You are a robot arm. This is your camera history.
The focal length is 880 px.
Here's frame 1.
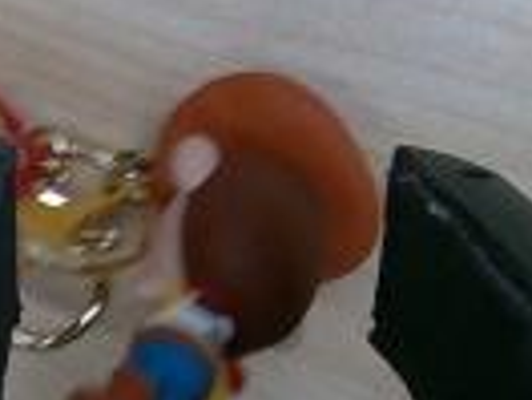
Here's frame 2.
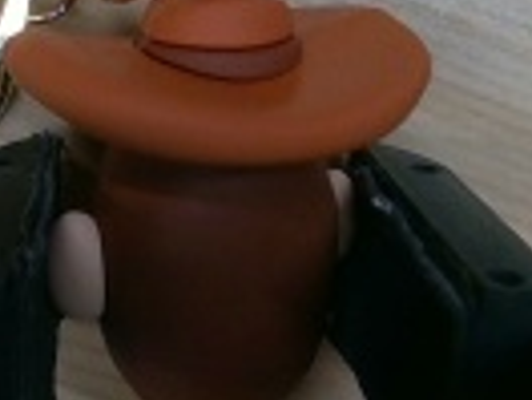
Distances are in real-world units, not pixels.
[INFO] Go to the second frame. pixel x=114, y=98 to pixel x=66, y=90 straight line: 0.2 in
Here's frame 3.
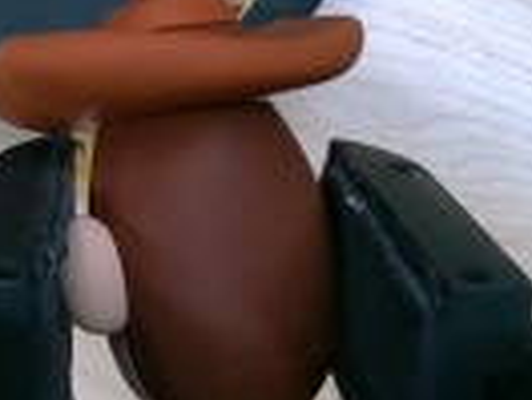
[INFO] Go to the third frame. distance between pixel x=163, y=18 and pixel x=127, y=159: 0.6 in
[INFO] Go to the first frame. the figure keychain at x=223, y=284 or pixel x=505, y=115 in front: the figure keychain at x=223, y=284
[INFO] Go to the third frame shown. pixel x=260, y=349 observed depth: 3.6 in
